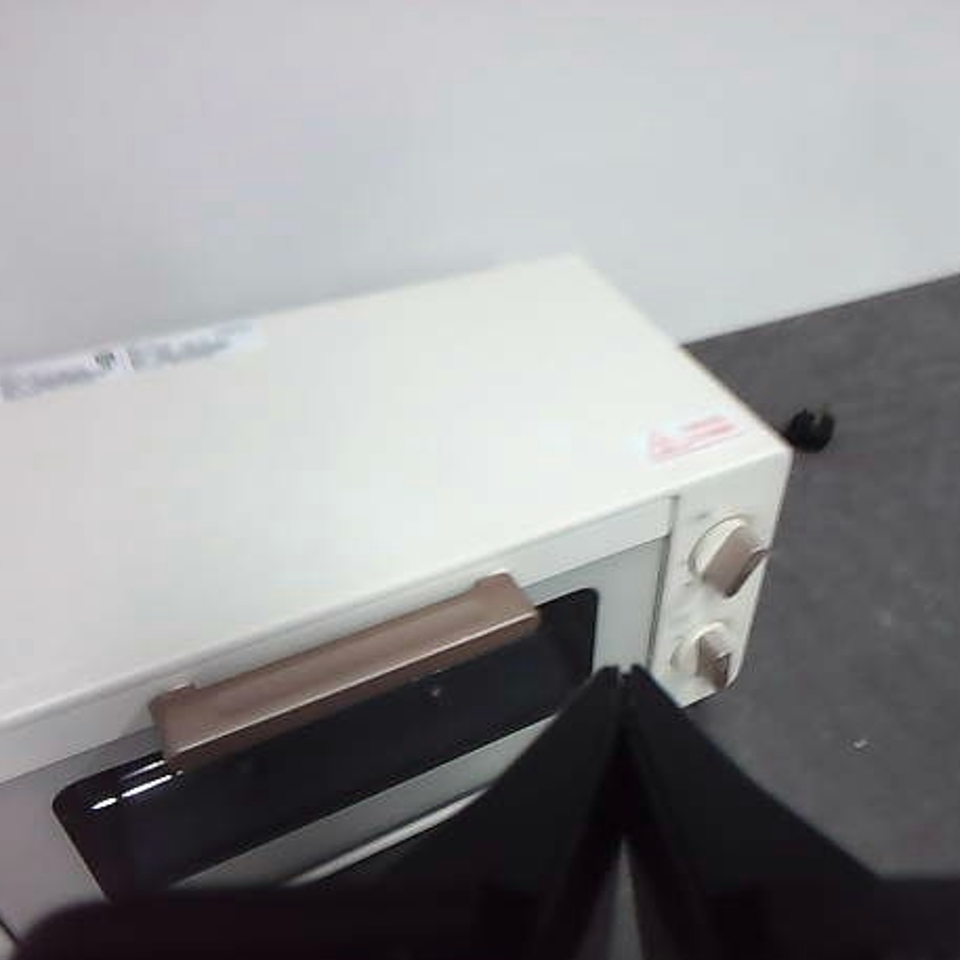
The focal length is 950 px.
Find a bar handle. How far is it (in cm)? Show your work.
Position in the image: (343, 669)
Opposite edges: (159, 737), (523, 597)
Size in pixels = √((523 − 159)² + (737 − 597)²) = 390 px
Physical size ≈ 13.1 cm
Depth = focal length × physical size ÷ size in pixels = 950 × 13.1 ÷ 390 = 31.9 cm
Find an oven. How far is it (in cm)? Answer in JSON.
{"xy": [345, 480], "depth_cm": 39.3}
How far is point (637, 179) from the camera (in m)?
0.739
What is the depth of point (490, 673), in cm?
43.3
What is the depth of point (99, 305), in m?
0.602
